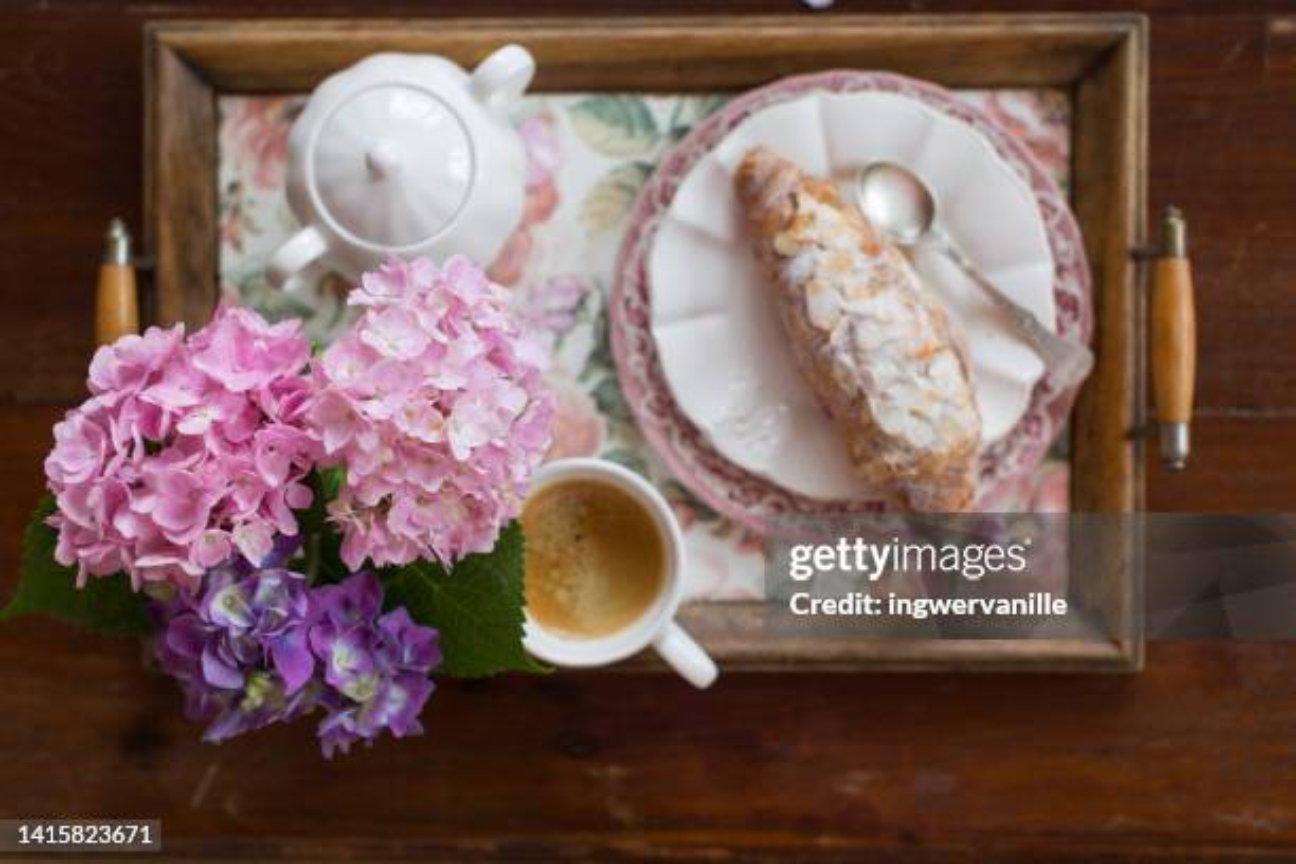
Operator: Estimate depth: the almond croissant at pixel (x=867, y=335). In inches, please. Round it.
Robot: approximately 32 in
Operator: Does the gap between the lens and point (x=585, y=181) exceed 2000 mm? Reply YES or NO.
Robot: NO
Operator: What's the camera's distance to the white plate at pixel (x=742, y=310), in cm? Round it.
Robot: approximately 85 cm
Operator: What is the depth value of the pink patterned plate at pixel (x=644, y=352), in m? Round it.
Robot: approximately 0.85 m
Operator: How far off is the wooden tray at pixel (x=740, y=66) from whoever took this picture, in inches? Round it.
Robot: approximately 33 in
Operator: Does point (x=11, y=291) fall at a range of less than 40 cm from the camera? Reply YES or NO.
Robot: NO
